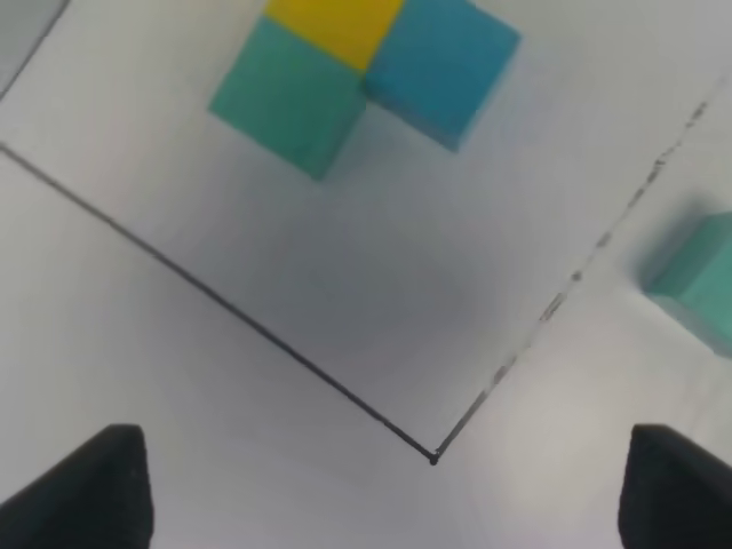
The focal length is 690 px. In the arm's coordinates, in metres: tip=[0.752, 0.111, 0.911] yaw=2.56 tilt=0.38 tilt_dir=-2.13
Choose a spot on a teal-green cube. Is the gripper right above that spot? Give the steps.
Teal-green cube: pixel (288, 94)
Going straight down, the gripper lands at: (383, 342)
Error right in the picture ≈ -0.031 m
Error up in the picture ≈ 0.090 m
Picture right, in the arm's axes = (cos(yaw), sin(yaw)) = (cos(2.56), sin(2.56)) = (-0.836, 0.549)
Picture up, in the arm's axes = (-sin(yaw), cos(yaw)) = (-0.549, -0.836)
Move = error right × picture right + error up × picture up = -0.031 × (-0.836, 0.549) + 0.090 × (-0.549, -0.836) = (-0.023, -0.092) m
Target = tip + move = (0.752, 0.111) + (-0.023, -0.092) = (0.729, 0.019) m
Distance to move = √((-0.023)² + (-0.092)²) = 0.095 m
Lined up (within 0.02 m)? 0.095 ≥ 0.02, so no
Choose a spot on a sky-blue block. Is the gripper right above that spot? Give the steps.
Sky-blue block: pixel (440, 62)
Going straight down, the gripper lands at: (383, 342)
Error right in the picture ≈ 0.020 m
Error up in the picture ≈ 0.099 m
Picture right, in the arm's axes = (cos(yaw), sin(yaw)) = (cos(2.56), sin(2.56)) = (-0.836, 0.549)
Picture up, in the arm's axes = (-sin(yaw), cos(yaw)) = (-0.549, -0.836)
Move = error right × picture right + error up × picture up = 0.020 × (-0.836, 0.549) + 0.099 × (-0.549, -0.836) = (-0.071, -0.072) m
Target = tip + move = (0.752, 0.111) + (-0.071, -0.072) = (0.681, 0.039) m
Distance to move = √((-0.071)² + (-0.072)²) = 0.101 m
Lined up (within 0.02 m)? 0.101 ≥ 0.02, so no
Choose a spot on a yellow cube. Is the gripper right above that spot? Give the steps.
Yellow cube: pixel (349, 29)
Going straight down, the gripper lands at: (383, 342)
Error right in the picture ≈ -0.010 m
Error up in the picture ≈ 0.110 m
Picture right, in the arm's axes = (cos(yaw), sin(yaw)) = (cos(2.56), sin(2.56)) = (-0.836, 0.549)
Picture up, in the arm's axes = (-sin(yaw), cos(yaw)) = (-0.549, -0.836)
Move = error right × picture right + error up × picture up = -0.010 × (-0.836, 0.549) + 0.110 × (-0.549, -0.836) = (-0.052, -0.097) m
Target = tip + move = (0.752, 0.111) + (-0.052, -0.097) = (0.700, 0.014) m
Distance to move = √((-0.052)² + (-0.097)²) = 0.110 m
Lined up (within 0.02 m)? 0.110 ≥ 0.02, so no
